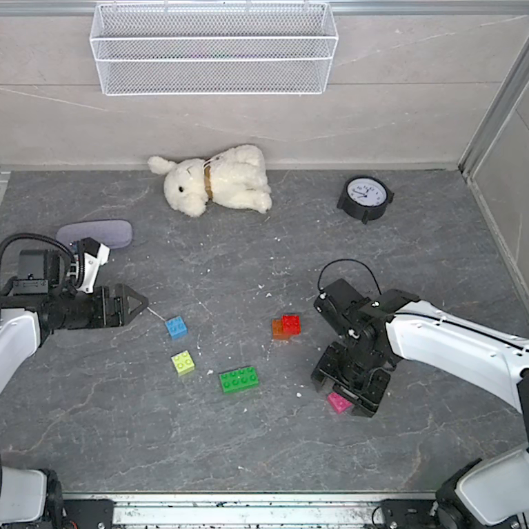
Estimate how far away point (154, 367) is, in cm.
91.4
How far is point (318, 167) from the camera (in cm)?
124.5
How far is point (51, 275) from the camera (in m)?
0.743
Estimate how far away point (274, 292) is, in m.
1.016
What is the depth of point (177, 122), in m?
1.167
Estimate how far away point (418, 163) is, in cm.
125.1
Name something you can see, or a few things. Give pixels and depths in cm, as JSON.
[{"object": "black round clock", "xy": [364, 198], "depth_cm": 113.6}, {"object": "lime lego brick", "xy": [183, 362], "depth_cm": 90.1}, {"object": "white plush dog toy", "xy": [235, 174], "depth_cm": 107.7}]
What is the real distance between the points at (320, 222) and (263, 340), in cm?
31.9
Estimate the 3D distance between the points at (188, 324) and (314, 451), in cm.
30.7
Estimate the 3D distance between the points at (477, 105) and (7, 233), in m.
1.088
